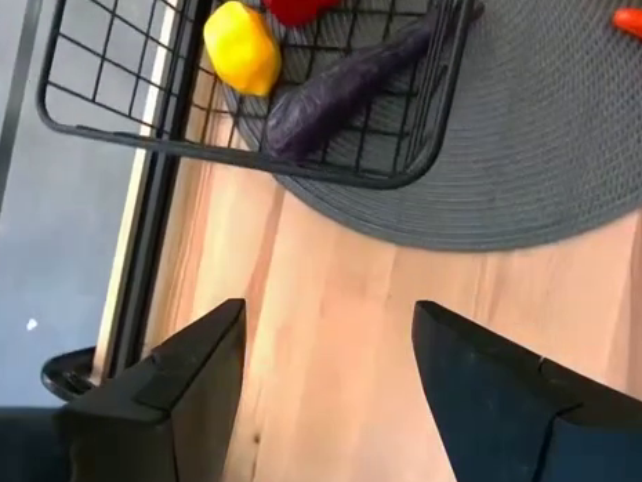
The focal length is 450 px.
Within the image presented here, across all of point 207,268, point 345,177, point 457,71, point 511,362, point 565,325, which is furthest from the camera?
point 207,268

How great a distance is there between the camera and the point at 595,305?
27.4cm

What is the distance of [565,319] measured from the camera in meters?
0.278

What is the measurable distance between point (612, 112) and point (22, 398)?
1.768m

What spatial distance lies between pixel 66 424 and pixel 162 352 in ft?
0.129

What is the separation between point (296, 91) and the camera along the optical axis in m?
0.293

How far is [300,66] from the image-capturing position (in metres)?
0.333

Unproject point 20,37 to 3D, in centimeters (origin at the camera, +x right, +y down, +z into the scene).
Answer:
(-108.3, -73.1, 154.0)

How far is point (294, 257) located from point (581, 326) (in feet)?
0.615

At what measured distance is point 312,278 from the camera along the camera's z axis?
321mm

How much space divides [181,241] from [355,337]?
0.157 metres

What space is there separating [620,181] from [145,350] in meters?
0.354

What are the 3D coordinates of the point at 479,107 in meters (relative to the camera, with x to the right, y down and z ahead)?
(0.103, -0.088, 0.298)

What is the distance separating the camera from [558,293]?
0.279 m

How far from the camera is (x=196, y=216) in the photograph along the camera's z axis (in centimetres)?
35.0

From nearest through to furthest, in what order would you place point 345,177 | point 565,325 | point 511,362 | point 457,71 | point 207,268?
point 511,362 < point 457,71 < point 345,177 < point 565,325 < point 207,268

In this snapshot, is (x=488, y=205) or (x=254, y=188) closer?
(x=488, y=205)

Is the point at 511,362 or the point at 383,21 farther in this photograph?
the point at 383,21

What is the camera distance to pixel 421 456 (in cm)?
29.4

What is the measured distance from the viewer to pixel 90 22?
1.451 metres

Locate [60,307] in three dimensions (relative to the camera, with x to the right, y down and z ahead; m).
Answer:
(-0.862, 0.219, 1.423)

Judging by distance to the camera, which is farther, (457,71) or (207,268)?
(207,268)

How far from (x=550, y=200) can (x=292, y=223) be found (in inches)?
6.68
